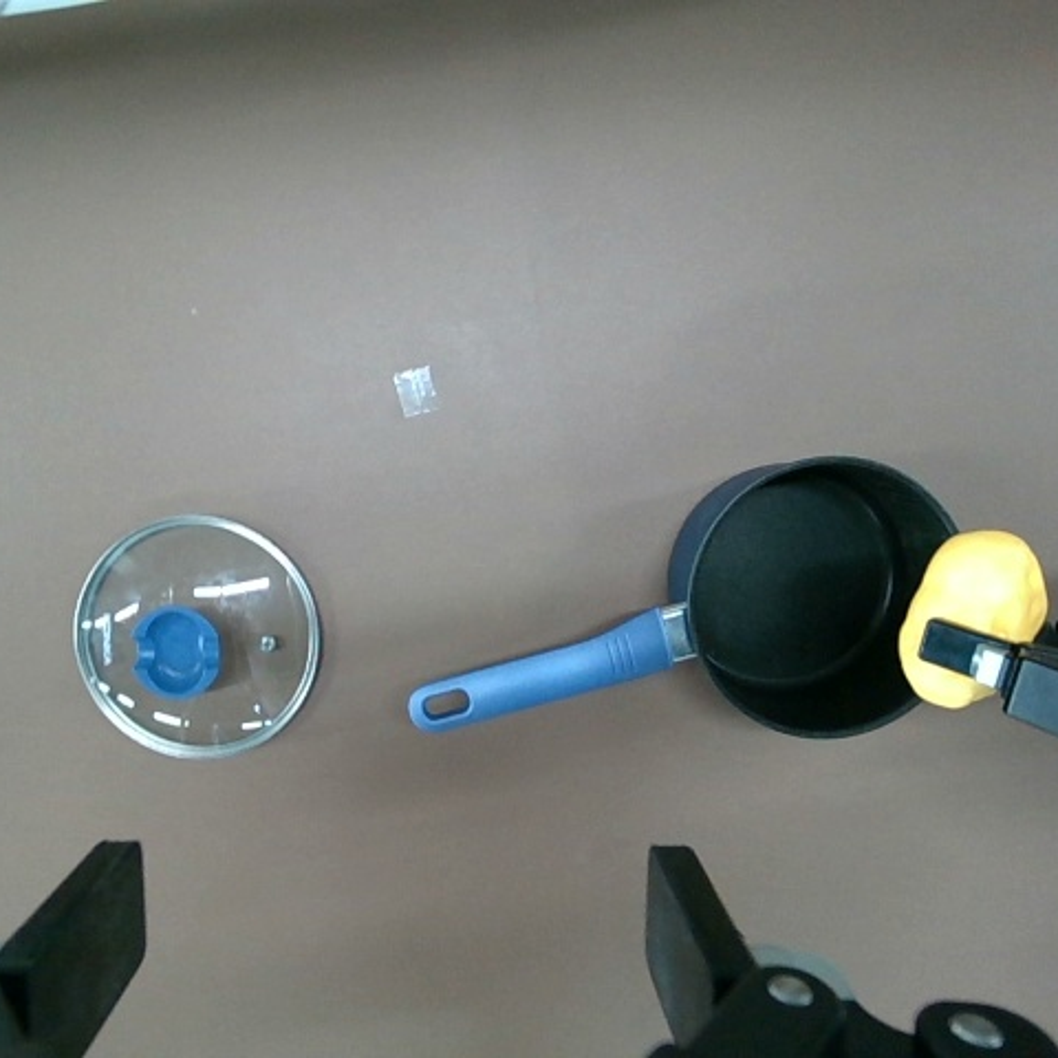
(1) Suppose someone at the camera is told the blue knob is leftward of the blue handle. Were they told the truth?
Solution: yes
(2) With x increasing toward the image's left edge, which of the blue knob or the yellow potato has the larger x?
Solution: the blue knob
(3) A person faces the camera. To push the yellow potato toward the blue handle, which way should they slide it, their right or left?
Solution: right
